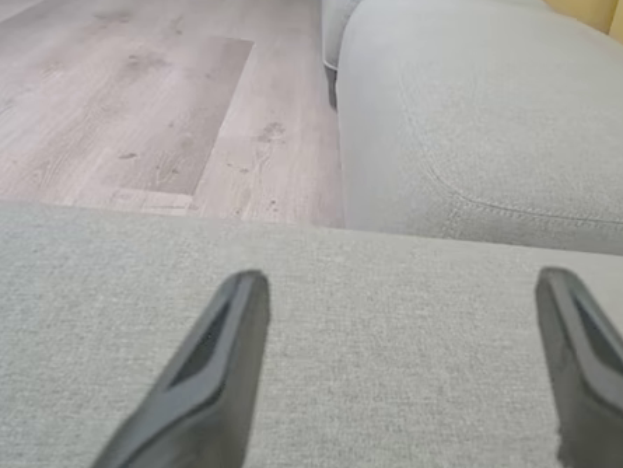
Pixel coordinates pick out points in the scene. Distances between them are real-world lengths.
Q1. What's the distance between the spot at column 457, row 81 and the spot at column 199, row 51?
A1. 143.8 cm

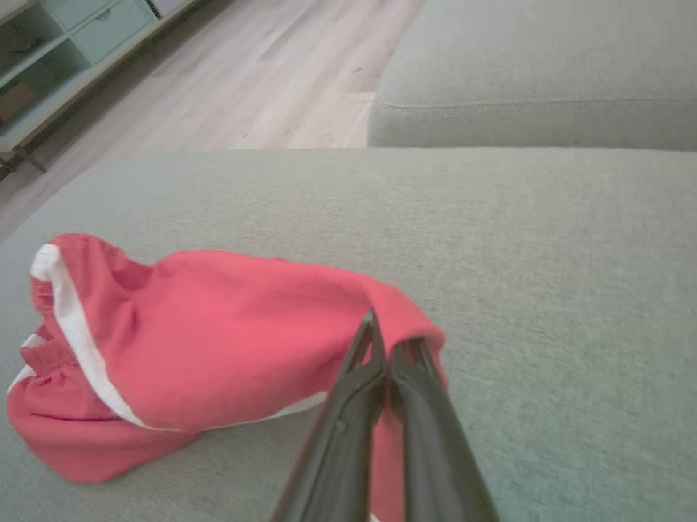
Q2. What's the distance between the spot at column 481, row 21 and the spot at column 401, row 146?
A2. 18.4 cm

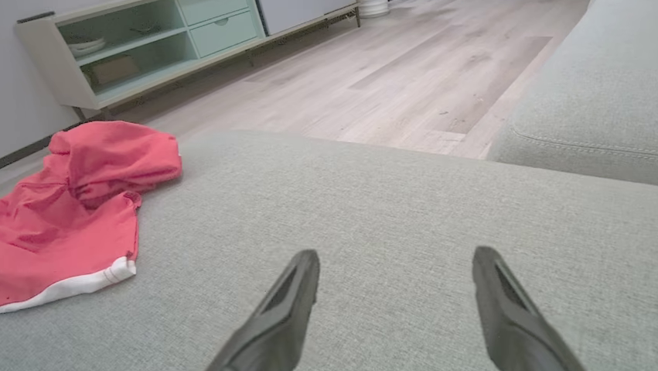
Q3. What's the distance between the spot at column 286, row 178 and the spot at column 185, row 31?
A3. 189.0 cm

